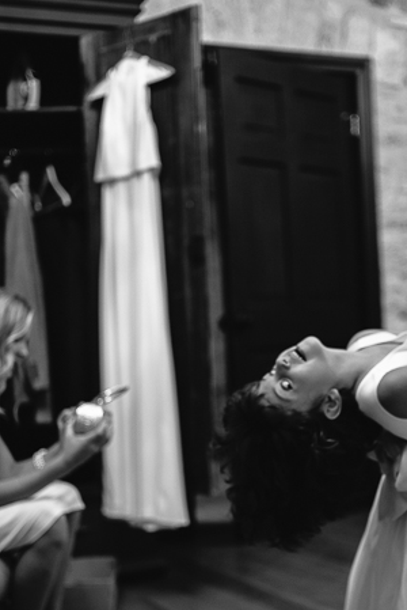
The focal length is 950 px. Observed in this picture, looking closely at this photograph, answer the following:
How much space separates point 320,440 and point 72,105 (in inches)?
114

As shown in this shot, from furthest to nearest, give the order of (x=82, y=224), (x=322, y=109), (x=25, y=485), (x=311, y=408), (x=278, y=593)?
(x=322, y=109) > (x=82, y=224) > (x=278, y=593) > (x=25, y=485) > (x=311, y=408)

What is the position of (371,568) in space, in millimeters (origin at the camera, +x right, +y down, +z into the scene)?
(363, 570, 2028)

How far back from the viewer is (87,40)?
386 centimetres

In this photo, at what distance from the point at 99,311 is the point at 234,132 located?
117 centimetres

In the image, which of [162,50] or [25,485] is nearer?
[25,485]

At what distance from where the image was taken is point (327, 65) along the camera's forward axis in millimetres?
5022

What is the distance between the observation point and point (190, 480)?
3.70 m

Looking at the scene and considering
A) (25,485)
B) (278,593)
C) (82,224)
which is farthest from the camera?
(82,224)

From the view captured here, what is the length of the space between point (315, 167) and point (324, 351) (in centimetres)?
293

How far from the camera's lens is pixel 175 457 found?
3.63 meters

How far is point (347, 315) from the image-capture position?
482 centimetres

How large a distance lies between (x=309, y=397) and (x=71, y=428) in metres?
0.91

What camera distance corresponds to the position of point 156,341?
12.0 feet

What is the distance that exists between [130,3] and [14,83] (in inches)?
23.7

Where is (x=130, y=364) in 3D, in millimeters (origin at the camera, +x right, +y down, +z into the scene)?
(-281, 232, 3697)

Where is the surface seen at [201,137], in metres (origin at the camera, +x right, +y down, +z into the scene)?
(-0.01, -0.63, 3.63)

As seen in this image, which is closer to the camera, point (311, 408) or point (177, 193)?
point (311, 408)

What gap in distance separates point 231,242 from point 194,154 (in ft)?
2.90

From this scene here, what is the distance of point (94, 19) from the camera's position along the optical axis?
12.6ft

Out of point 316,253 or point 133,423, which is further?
point 316,253

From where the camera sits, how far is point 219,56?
444 centimetres

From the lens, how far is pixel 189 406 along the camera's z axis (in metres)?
3.69
